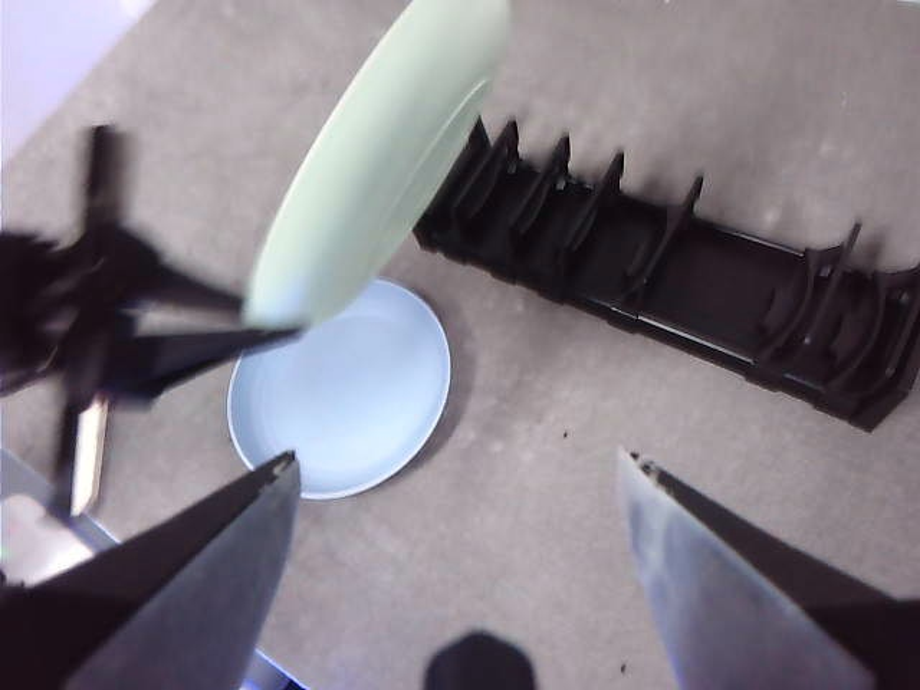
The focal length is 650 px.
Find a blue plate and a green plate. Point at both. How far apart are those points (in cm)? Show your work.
Blue plate: pixel (347, 396), depth ≈ 56.7 cm
Green plate: pixel (381, 160), depth ≈ 30.1 cm
Gap across the image ≈ 14.8 cm
Depth gap = 56.7 - 30.1 = 26.6 cm
Total distance = √(gap across the image² + depth gap²) = √(14.8² + 26.6²) = 30.4 cm
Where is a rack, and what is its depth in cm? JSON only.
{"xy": [676, 275], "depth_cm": 54.3}
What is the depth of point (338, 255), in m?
0.318
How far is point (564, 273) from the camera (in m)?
0.541
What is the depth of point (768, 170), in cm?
57.2
